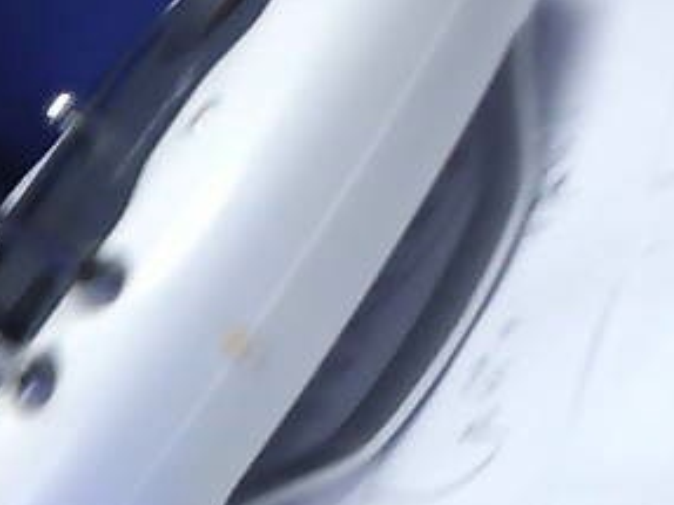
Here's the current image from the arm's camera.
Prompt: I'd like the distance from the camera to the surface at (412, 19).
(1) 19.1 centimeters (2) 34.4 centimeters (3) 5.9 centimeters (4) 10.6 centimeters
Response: 1

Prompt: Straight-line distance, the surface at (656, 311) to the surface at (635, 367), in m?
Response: 0.011 meters

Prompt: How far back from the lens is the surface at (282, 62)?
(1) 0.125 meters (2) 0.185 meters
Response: 2

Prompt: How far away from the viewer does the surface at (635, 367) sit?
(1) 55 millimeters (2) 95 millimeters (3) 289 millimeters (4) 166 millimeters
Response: 4

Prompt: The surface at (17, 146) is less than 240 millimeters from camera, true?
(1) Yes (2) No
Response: 2

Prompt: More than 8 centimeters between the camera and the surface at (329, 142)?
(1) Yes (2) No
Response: 1

